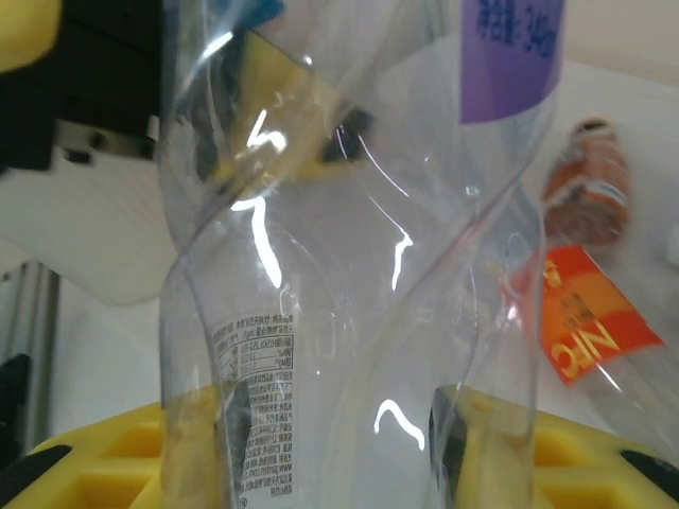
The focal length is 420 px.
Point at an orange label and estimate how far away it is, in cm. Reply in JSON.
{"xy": [592, 326], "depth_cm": 23.6}
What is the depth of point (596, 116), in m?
0.429
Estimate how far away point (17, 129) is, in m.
0.118
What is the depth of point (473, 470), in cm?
7.0
